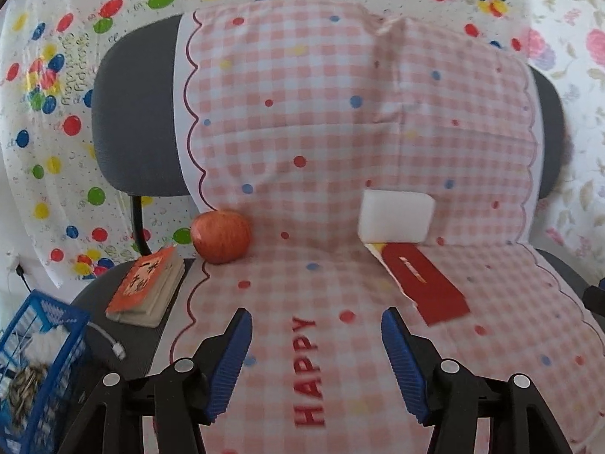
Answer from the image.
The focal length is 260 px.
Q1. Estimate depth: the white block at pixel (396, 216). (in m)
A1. Roughly 0.343 m from the viewpoint.

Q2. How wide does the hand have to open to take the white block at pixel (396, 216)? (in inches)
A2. Close to 2.8 in.

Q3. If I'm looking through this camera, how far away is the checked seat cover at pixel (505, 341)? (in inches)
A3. Around 8.7 in.

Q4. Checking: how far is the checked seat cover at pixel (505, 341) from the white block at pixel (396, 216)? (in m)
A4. My estimate is 0.214 m.

